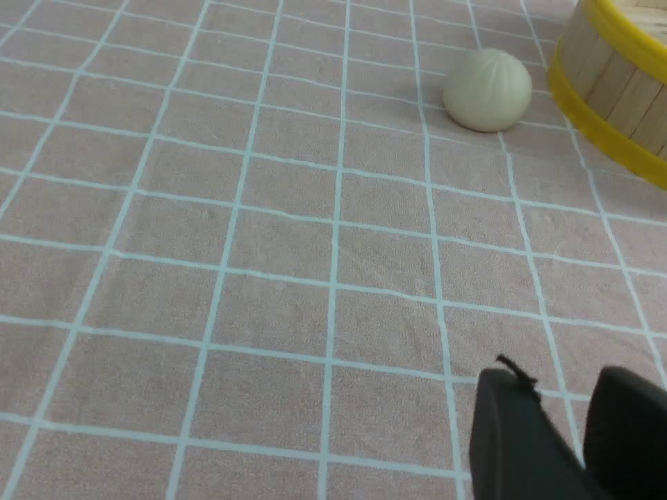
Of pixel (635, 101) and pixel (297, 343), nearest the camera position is pixel (297, 343).
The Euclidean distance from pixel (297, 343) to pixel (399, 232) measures 88 millimetres.
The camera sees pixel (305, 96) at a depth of 382 millimetres.
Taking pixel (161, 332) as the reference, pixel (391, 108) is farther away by 148 millimetres.
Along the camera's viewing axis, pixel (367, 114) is 381 millimetres out.
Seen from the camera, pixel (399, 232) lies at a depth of 311 millimetres.
